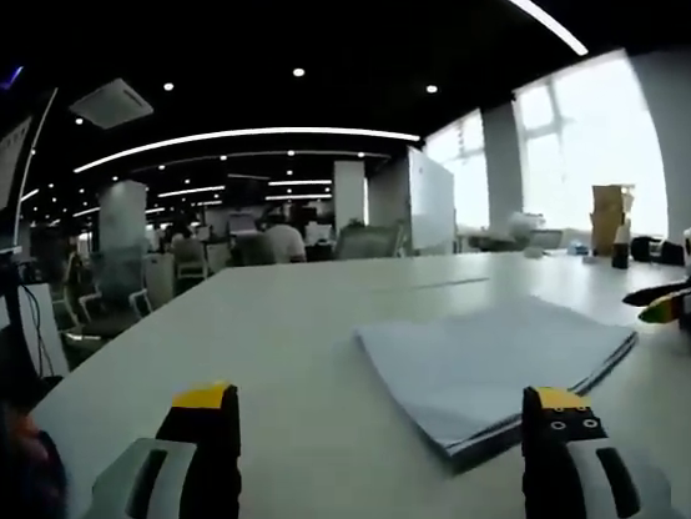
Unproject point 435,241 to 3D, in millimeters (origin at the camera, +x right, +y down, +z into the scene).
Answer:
(609, -125, 1705)

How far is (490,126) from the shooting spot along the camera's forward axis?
278.3 cm

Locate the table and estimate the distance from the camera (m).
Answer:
[277,341], 0.292 m

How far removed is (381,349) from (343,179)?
5904 mm

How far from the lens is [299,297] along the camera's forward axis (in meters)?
0.504

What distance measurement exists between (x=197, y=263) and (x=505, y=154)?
13.600 feet

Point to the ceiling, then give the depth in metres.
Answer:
(265, 55), 2.187 metres

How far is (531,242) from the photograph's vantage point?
194.1cm

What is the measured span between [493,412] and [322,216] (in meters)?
5.958

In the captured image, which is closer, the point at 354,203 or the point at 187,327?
the point at 187,327

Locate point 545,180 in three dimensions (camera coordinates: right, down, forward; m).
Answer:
(2.111, -0.886, 2.128)

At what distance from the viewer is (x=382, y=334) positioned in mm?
286

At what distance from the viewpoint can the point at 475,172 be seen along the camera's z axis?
3.282 m

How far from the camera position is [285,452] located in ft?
0.394

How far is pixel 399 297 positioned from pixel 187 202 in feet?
20.475

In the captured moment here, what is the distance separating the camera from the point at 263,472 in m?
0.102

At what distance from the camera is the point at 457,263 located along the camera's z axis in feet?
2.896

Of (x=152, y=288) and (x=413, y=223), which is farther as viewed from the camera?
(x=152, y=288)
